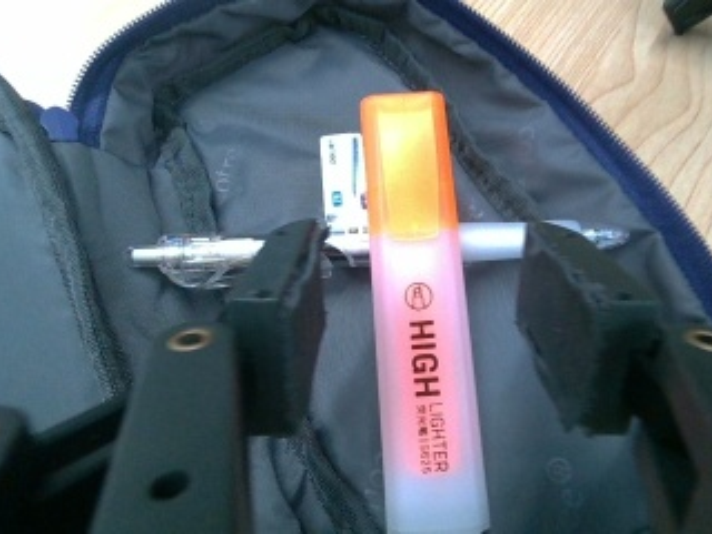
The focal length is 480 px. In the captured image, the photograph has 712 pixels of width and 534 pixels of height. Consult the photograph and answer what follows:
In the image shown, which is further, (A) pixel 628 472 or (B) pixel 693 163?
(B) pixel 693 163

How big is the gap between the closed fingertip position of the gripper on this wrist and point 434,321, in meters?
0.016

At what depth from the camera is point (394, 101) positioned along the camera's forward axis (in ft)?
0.435

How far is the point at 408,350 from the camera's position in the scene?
0.397 ft

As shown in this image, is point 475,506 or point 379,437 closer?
point 475,506

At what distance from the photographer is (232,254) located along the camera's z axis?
0.143 m

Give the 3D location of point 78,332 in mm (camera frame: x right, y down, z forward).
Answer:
(-68, 16, 124)

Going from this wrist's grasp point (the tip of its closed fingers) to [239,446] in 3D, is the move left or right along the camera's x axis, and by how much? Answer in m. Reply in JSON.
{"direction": "left", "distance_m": 0.032}

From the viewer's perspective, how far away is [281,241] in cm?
10.0

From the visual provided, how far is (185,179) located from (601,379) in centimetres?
15.0

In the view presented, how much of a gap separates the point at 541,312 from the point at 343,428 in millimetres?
69

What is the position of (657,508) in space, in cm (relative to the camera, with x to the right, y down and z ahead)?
(4.2, 3.4, 6.4)

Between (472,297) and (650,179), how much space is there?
0.210 feet

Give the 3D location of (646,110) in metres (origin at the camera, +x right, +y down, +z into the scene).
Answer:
(0.117, -0.063, 0.186)

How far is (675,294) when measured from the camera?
5.05 inches

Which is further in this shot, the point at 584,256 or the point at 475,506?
the point at 475,506

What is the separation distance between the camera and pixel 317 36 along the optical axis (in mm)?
192

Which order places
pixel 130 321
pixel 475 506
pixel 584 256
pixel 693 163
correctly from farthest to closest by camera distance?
pixel 693 163
pixel 130 321
pixel 475 506
pixel 584 256

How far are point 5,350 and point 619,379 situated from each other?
141 mm

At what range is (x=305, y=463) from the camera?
13.3 centimetres

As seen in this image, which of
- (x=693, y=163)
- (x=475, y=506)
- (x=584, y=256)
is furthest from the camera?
(x=693, y=163)

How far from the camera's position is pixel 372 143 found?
0.133 metres

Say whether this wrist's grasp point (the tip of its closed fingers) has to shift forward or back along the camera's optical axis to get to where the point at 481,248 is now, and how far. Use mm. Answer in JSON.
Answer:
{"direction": "forward", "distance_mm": 29}

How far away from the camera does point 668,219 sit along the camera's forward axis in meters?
0.133

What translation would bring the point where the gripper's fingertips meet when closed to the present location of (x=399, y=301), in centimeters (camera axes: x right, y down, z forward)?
(-0.7, 0.7, 1.3)

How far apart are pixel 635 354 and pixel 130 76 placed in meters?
0.174

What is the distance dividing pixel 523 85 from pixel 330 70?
0.073 meters
